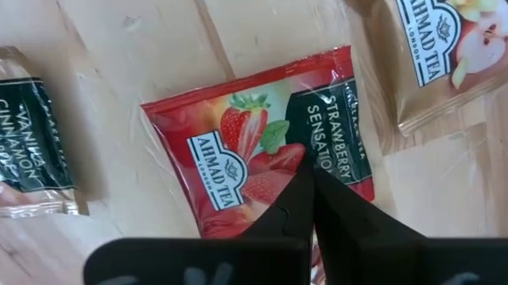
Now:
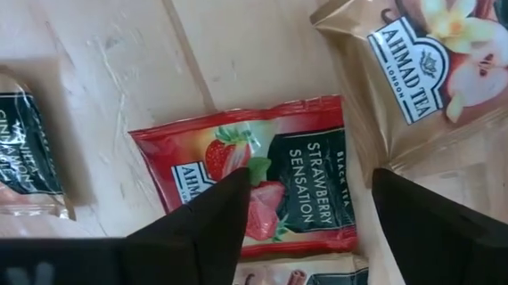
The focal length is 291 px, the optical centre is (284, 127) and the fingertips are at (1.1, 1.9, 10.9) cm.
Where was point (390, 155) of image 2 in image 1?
[400, 117]
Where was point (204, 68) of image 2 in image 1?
[226, 43]
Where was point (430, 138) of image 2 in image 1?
[438, 100]
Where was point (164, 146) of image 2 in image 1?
[178, 118]
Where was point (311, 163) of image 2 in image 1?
[329, 117]
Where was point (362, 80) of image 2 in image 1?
[383, 41]
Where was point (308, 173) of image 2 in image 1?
[326, 128]
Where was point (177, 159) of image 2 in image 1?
[192, 131]
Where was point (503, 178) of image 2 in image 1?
[500, 135]
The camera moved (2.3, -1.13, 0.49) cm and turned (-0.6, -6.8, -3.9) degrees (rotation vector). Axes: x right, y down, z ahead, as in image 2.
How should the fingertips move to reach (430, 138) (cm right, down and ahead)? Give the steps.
Same point in image 1: (438, 100)
Lens distortion: small
Without the rotation = (438, 100) rotated by (0.6, 6.8, 3.9) degrees = (487, 107)
Disparity in x = 487 - 430 = 57 px
Pixels from centre = 487 - 284 = 203 px
Depth = (focal length * move right - pixels from centre * move ahead) / disparity = (291 * 2.3 - 203 * 0.49) / 57 = (669.3 - 99.47) / 57 = 569.83 / 57 = 10.0 cm
Right of the camera = (x - centre x) * depth / focal length = (430 - 284) * 10.0 / 291 = 5.0 cm
Down from the camera = (y - centre y) * depth / focal length = (138 - 127) * 10.0 / 291 = 0.4 cm
Offset = (right, down, depth) - fingertips = (5.0, 0.4, 10.0) - (1.1, 1.9, 10.9) = (3.9, -1.5, -0.9) cm
Would closing now pinch that exact spot? maybe
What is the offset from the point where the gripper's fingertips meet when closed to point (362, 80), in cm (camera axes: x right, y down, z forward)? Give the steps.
Same point in image 1: (383, 41)
Lens distortion: small
Without the rotation = (383, 41) rotated by (0.6, 6.8, 3.9) degrees = (430, 42)
Disparity in x = 430 - 362 = 68 px
Pixels from centre = 430 - 284 = 146 px
Depth = (focal length * move right - pixels from centre * move ahead) / disparity = (291 * 2.3 - 146 * 0.49) / 68 = (669.3 - 71.54) / 68 = 597.76 / 68 = 8.8 cm
Right of the camera = (x - centre x) * depth / focal length = (362 - 284) * 8.8 / 291 = 2.4 cm
Down from the camera = (y - centre y) * depth / focal length = (80 - 127) * 8.8 / 291 = -1.4 cm
Offset = (right, down, depth) - fingertips = (2.4, -1.4, 8.8) - (1.1, 1.9, 10.9) = (1.3, -3.3, -2.1) cm
Would closing now pinch that exact spot? no
